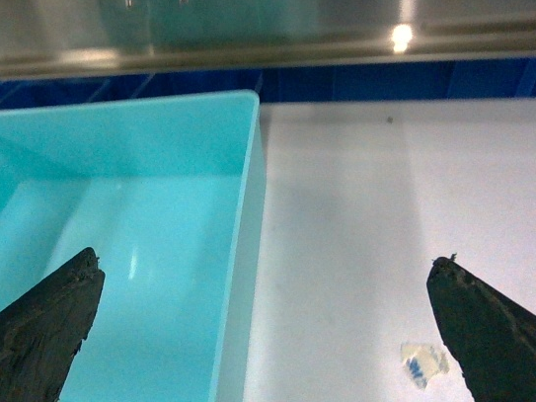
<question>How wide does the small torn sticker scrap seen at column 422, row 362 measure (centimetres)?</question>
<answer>About 2.7 centimetres, judging by the image.</answer>
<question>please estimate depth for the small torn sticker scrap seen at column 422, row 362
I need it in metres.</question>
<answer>It's roughly 0.269 metres from the lens.</answer>
